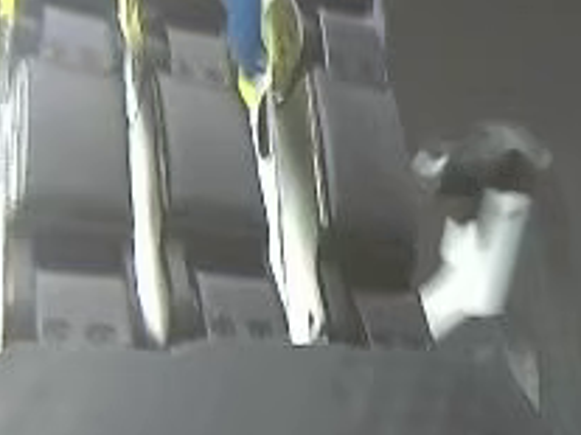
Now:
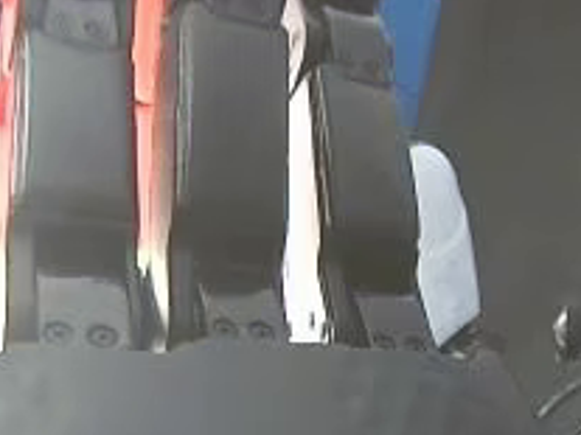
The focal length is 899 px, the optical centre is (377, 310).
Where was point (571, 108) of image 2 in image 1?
[460, 86]
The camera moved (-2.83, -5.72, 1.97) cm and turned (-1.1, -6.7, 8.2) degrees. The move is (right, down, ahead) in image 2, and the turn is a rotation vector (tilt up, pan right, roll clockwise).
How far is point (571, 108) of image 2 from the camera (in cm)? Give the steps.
In image 1: (460, 86)
Lens distortion: small
With the camera's turn undone = (460, 86) rotated by (1.1, 6.7, -8.2) degrees = (533, 47)
Shift in y = 47 - 108 = -61 px
Pixels from centre = 47 - 310 = -263 px
Depth = (focal length × move down - pixels from centre × move ahead) / shift = (899 × (-5.72) - (-263) × 1.97) / (-61) = (-5142.28 - (-518.11)) / (-61) = -4624.17 / (-61) = 75.8 cm
